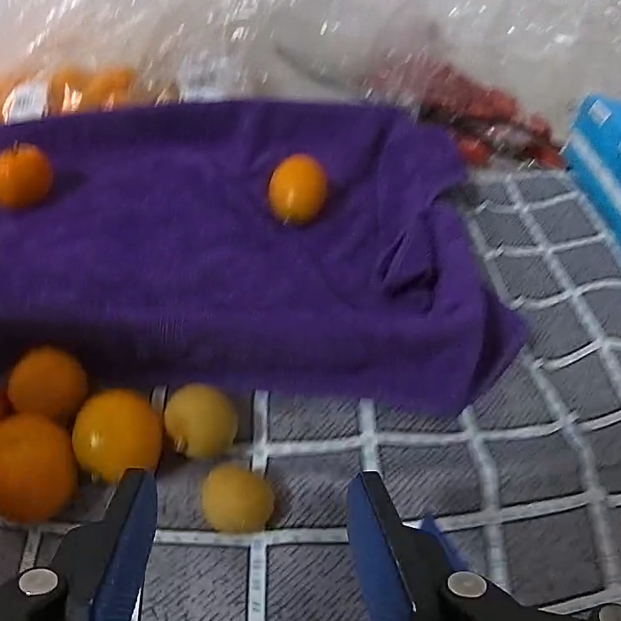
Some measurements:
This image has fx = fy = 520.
If the round orange at pixel <20, 178> is tapped gently on its right side as the camera sees it, so it shifts a bit, are the smaller oval yellow-orange fruit at pixel <297, 188> and the round orange at pixel <20, 178> closer together or further apart afterwards? Answer in JSON. Answer: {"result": "further apart"}
In which direction, leftward or rightward from the camera, would a sideways sweep of the smaller oval yellow-orange fruit at pixel <297, 188> bring it into contact with the round orange at pixel <20, 178>? Answer in JSON. Answer: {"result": "leftward"}
